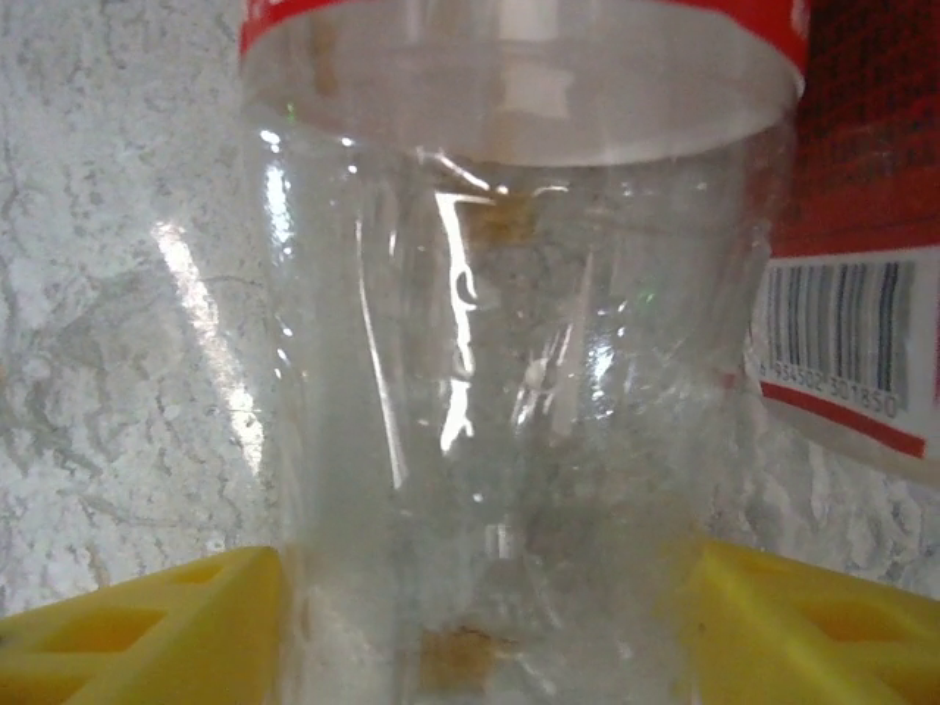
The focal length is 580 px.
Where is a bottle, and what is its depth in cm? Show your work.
Pixel: (517, 197)
Opposite edges: (276, 352), (740, 352)
Size in pixels = 740 - 276 = 464 px
Real size ≈ 8.5 cm
Distance = focal length × real size / size in pixels = 580 × 8.5 / 464 = 10.6 cm
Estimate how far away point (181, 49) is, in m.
0.099
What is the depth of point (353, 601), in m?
0.109
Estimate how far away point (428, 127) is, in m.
0.097
